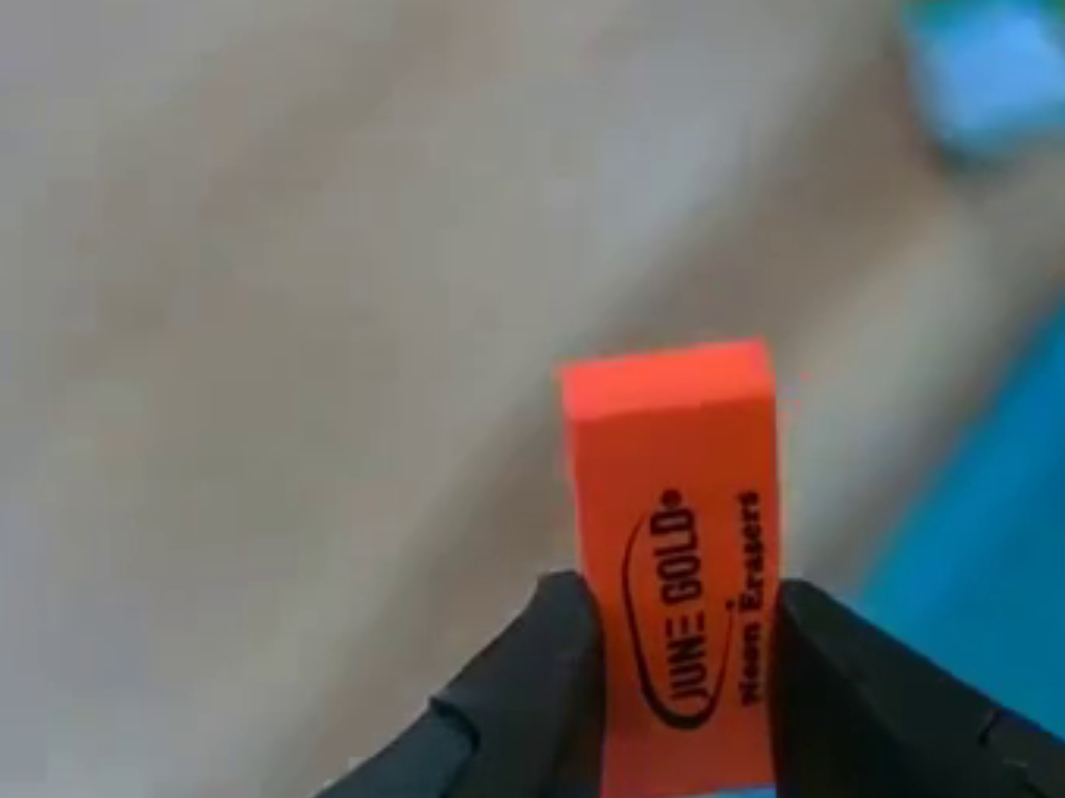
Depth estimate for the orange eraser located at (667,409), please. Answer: 9.1 cm
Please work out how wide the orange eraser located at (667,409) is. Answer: 1.8 cm
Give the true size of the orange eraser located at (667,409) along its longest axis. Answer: 4.4 cm
